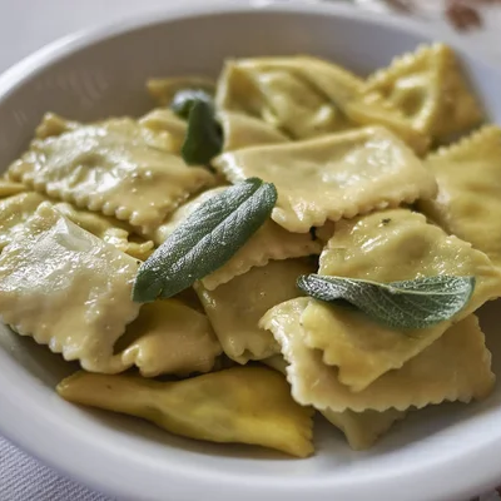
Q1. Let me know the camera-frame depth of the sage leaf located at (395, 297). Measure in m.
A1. 0.278

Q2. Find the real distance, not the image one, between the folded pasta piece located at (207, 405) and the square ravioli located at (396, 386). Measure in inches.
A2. 2.0

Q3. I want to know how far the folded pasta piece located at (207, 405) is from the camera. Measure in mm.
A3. 283

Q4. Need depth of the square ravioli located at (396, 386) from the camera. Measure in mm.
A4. 280

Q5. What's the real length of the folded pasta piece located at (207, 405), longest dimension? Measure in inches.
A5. 2.7

